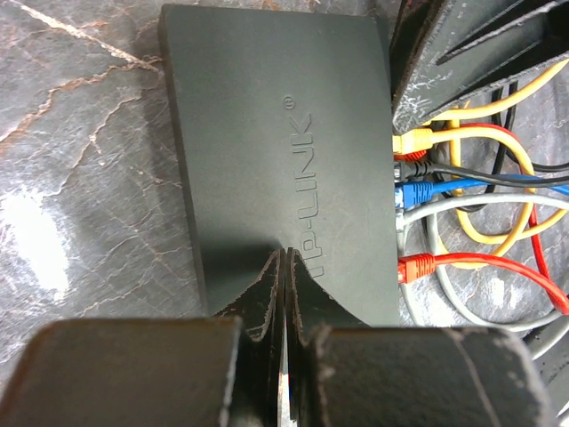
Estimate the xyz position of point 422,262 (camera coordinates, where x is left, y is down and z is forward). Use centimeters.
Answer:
(-7.6, 2.8, 19.9)

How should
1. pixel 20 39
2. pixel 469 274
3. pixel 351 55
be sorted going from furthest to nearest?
pixel 469 274
pixel 351 55
pixel 20 39

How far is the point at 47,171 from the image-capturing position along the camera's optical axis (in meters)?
0.132

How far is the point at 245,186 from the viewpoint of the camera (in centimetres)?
14.1

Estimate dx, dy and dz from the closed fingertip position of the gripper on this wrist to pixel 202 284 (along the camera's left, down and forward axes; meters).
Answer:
(0.035, 0.011, -0.003)

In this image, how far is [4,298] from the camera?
13.1cm

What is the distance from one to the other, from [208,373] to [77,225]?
134mm

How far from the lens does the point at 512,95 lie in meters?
0.213

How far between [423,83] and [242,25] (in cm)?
8.5

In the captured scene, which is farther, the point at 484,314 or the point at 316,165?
the point at 484,314

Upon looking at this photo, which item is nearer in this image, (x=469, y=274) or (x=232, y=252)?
(x=232, y=252)

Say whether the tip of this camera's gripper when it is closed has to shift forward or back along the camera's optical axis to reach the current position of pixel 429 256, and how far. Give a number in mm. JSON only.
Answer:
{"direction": "forward", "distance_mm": 53}

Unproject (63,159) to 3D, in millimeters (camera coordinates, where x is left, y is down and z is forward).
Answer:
(88, -21, 134)

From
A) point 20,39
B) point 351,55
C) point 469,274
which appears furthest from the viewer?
point 469,274

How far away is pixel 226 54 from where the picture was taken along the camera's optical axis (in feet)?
0.440

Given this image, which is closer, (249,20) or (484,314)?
(249,20)

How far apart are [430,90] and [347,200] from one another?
65 mm

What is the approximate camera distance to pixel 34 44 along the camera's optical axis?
12.5 centimetres

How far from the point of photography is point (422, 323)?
0.808 ft

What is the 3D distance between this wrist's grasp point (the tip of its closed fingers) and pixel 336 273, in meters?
0.031

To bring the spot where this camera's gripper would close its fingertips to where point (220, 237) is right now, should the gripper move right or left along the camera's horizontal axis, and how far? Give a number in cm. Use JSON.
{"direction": "left", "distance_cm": 2.6}

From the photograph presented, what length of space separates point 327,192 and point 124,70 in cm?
9.9

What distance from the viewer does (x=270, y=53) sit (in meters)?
0.141

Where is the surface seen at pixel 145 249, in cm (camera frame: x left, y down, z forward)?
(6.3, 1.5, 15.2)

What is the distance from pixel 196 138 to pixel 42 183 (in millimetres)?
62

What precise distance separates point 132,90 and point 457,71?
0.143m

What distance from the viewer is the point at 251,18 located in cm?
13.7
